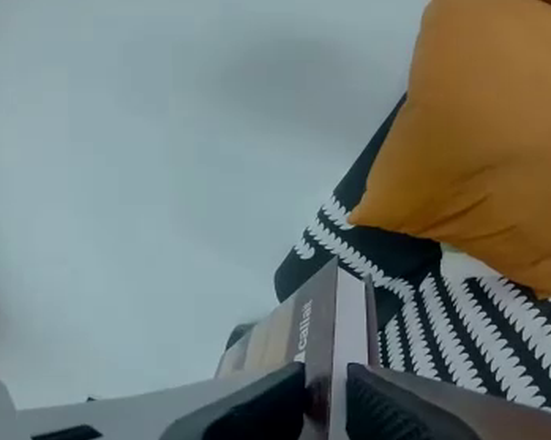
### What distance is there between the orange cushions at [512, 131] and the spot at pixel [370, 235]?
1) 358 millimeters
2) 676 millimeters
1)

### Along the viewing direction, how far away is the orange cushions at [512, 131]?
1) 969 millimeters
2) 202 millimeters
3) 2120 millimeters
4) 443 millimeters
2)

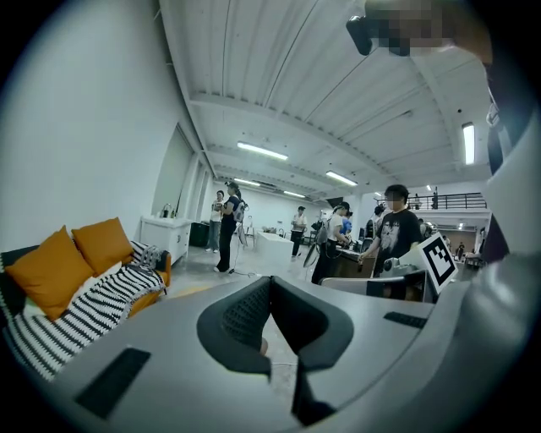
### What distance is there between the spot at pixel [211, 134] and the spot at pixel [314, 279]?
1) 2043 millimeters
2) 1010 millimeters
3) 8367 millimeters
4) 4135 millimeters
4)

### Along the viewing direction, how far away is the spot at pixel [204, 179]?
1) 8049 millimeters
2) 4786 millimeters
2)

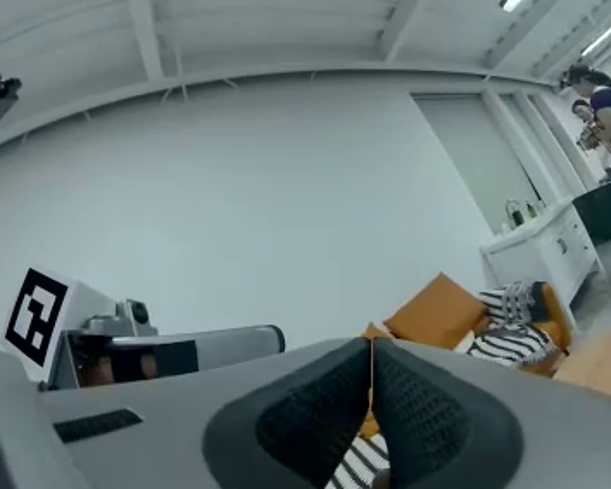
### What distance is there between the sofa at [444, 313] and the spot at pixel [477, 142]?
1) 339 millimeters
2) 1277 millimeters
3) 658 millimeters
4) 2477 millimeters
4)

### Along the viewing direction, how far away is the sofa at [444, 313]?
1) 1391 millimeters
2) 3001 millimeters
1)

